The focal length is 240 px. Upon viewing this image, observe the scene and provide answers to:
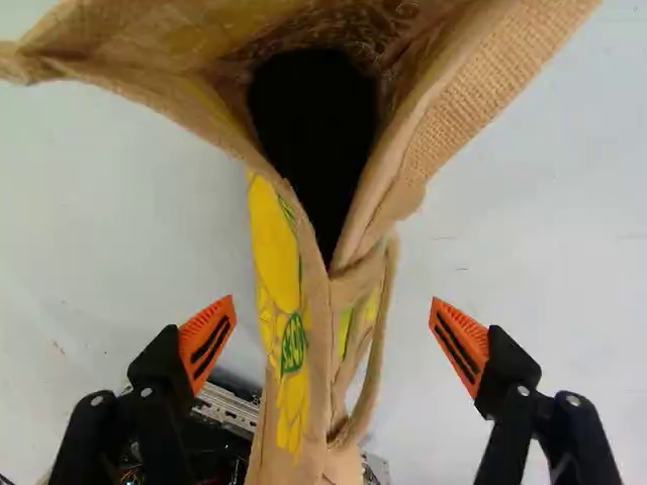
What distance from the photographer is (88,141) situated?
367 millimetres

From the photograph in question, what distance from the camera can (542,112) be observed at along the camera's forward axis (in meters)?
0.341

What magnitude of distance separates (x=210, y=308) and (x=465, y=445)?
758mm

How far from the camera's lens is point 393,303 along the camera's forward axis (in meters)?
0.460

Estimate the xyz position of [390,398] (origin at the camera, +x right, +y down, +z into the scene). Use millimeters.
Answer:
(131, 330, 548)

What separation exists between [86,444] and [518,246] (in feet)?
1.749

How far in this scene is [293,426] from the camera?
246 mm

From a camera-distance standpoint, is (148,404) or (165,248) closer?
(148,404)

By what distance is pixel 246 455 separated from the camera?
17.78 inches

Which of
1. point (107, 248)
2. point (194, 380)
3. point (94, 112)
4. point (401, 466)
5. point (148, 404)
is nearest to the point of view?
point (148, 404)

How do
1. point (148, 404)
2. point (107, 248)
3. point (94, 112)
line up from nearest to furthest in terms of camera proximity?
point (148, 404)
point (94, 112)
point (107, 248)

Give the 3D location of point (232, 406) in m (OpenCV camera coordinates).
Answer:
(-0.195, 0.296, 0.464)

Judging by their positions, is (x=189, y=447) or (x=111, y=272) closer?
(x=189, y=447)

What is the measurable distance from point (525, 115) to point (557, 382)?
1.859ft

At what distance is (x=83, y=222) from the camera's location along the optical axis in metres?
0.413

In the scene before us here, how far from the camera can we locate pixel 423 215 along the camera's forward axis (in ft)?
1.309

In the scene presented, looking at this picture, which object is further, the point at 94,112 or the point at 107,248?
the point at 107,248

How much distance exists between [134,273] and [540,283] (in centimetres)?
75.0

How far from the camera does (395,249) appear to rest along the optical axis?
0.407 metres

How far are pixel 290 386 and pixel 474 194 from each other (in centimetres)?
38.6

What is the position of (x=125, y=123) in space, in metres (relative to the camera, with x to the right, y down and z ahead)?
(-0.314, -0.197, 0.358)

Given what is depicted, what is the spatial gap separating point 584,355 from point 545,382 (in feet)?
0.325

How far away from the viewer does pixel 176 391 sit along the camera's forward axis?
4.45 inches
